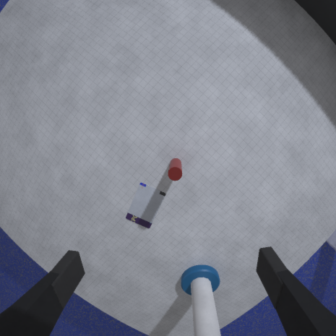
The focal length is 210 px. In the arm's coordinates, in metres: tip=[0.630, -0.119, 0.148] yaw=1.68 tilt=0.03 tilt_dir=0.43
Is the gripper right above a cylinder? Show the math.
Cylinder: pixel (175, 170)
Where the gripper would land: (174, 174)
Offset right in the picture ≈ 0.002 m
Offset up in the picture ≈ 0.006 m
Picture right, in the arm's axes = (cos(yaw), sin(yaw)) = (cos(1.68), sin(1.68)) = (-0.109, 0.994)
Picture up, in the arm's axes = (-sin(yaw), cos(yaw)) = (-0.994, -0.109)
Move = offset right × picture right + offset up × picture up = 0.002 × (-0.109, 0.994) + 0.006 × (-0.994, -0.109) = (-0.006, 0.001) m
Goal = tip + move = (0.630, -0.119) + (-0.006, 0.001) = (0.624, -0.118) m
Length of the move = √((-0.006)² + 0.001²) = 0.006 m
Lined up (within 0.02 m)? 0.006 < 0.02, so yes
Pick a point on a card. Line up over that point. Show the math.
Card: pixel (145, 205)
Where the gripper would land: (174, 174)
Offset right in the picture ≈ -0.061 m
Offset up in the picture ≈ -0.081 m
Picture right, in the arm's axes = (cos(yaw), sin(yaw)) = (cos(1.68), sin(1.68)) = (-0.109, 0.994)
Picture up, in the arm's axes = (-sin(yaw), cos(yaw)) = (-0.994, -0.109)
Move = offset right × picture right + offset up × picture up = -0.061 × (-0.109, 0.994) + (-0.081) × (-0.994, -0.109) = (0.087, -0.052) m
Goal = tip + move = (0.630, -0.119) + (0.087, -0.052) = (0.717, -0.171) m
Length of the move = √(0.087² + (-0.052)²) = 0.101 m
Lined up already (within 0.02 m)? 0.101 ≥ 0.02, so no
